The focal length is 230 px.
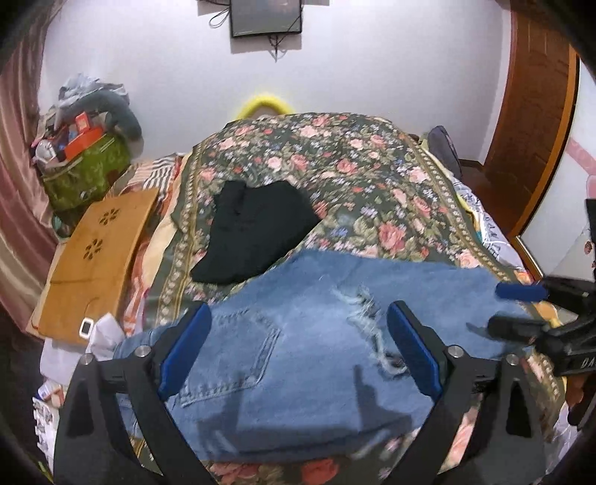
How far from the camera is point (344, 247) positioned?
0.34 meters

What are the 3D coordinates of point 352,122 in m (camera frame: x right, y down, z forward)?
(0.174, -0.383, 0.664)

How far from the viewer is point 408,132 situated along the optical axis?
1531 mm

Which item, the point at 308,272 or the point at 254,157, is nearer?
the point at 308,272

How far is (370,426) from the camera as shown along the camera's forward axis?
0.424ft

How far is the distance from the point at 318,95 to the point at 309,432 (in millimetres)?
1576

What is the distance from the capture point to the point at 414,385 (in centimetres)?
15.4

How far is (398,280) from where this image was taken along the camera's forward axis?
27.2 cm

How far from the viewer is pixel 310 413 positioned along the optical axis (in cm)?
14.4

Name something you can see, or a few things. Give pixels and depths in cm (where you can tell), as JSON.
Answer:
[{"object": "floral bedspread", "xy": [354, 175], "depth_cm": 48.9}, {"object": "wooden lap tray", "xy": [97, 257]}, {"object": "wooden door", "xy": [536, 123]}, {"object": "folded black garment", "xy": [253, 231], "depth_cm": 45.2}]

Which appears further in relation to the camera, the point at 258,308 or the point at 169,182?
the point at 169,182

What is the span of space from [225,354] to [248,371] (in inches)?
1.52

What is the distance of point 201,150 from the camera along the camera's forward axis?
67.8cm

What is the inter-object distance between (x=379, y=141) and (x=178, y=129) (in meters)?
1.30

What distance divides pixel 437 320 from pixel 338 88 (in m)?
1.50

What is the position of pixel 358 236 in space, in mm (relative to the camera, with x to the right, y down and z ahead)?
(93, -6, 352)

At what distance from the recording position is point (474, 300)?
0.24 m

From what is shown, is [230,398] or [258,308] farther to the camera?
[258,308]
